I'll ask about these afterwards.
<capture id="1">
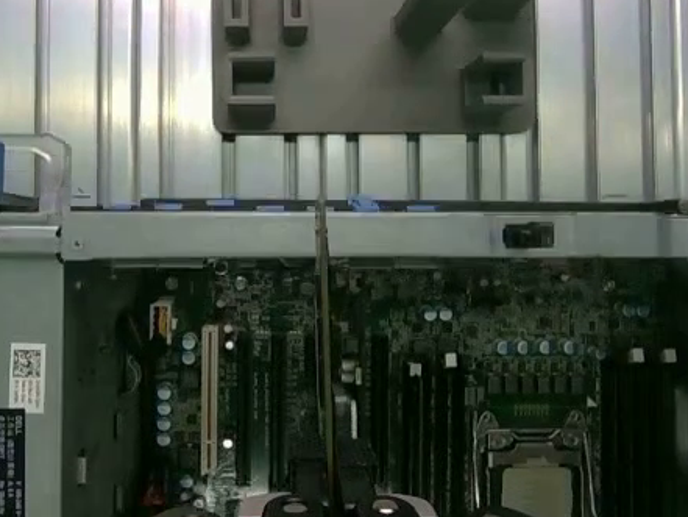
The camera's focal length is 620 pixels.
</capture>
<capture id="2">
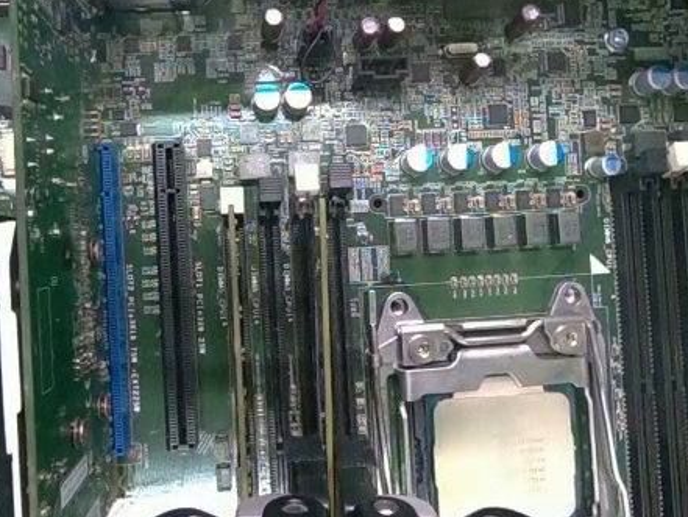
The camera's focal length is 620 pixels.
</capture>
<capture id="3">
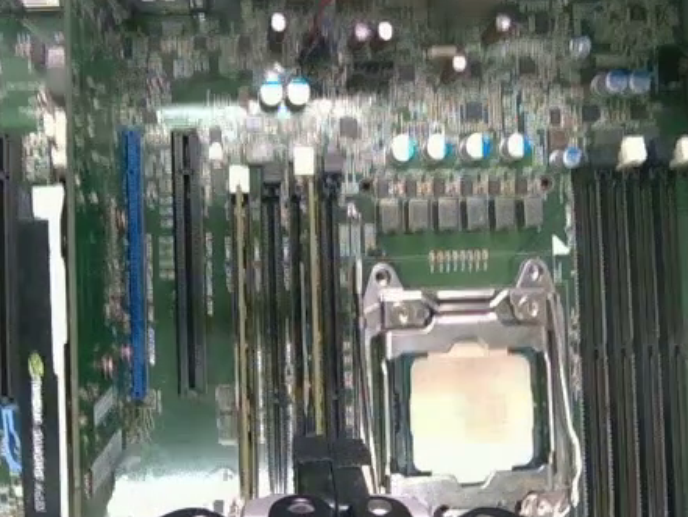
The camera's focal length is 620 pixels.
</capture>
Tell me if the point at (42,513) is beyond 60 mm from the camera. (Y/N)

Y

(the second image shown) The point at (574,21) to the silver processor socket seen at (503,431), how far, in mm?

132

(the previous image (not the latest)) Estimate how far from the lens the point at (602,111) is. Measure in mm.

206

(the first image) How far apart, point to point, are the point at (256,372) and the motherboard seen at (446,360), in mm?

113

